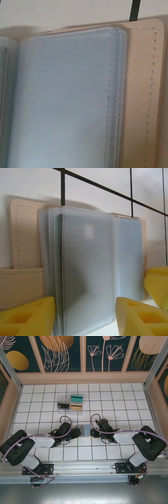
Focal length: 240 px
Is the point at (158,97) nearer the camera than the point at (89,46) is? Reply YES or NO.
YES

Calculate the distance from the thin tan bifold card holder seen at (151,102) to the point at (99,91). In inches, please.
0.9 in

i need the depth for the thin tan bifold card holder seen at (151,102)
In inches, please.
3.5 in

Are the camera and the point at (70,0) separated by more than 3 in? Reply YES or NO.
YES

Verify: the point at (33,75) has smaller depth from the camera than the point at (167,36). Reply YES or NO.
NO

Estimate the distance from the camera to the point at (99,91). In inches, please.
4.0 in

So how far away from us is the point at (43,164) in this picture? In inches, please.
4.4 in

